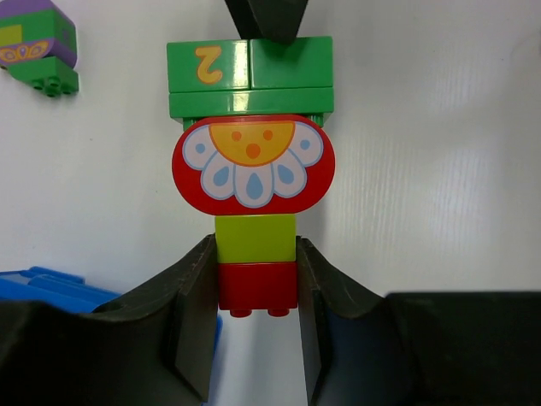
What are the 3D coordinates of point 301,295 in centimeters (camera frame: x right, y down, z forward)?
(1.1, 3.2, 11.6)

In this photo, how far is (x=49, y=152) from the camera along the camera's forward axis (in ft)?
1.08

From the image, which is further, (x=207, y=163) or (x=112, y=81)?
(x=112, y=81)

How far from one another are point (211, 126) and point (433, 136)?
0.23 m

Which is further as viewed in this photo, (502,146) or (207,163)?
(502,146)

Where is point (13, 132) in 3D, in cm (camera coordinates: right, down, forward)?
(-25.8, -7.1, 33.5)

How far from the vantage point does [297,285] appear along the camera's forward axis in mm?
132

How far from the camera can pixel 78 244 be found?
31.4 cm

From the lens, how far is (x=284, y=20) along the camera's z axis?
112mm

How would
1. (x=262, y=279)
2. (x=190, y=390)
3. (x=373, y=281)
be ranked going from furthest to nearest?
(x=373, y=281) → (x=262, y=279) → (x=190, y=390)

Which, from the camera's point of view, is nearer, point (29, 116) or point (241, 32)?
point (241, 32)

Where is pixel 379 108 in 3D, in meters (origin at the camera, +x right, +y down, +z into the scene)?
(0.098, -0.085, 0.299)

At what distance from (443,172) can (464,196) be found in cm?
2.7

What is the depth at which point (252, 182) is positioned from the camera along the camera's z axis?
0.423 feet

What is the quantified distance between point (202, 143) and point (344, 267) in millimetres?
197

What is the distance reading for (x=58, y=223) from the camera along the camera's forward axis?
0.32 m

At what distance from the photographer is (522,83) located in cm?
28.9

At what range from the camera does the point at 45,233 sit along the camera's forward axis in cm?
31.8

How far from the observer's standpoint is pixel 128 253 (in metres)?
0.31

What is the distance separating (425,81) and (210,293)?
279 mm

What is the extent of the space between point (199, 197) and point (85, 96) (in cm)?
27.5

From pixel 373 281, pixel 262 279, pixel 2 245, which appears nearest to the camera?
pixel 262 279

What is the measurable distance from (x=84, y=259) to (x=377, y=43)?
1.109 feet
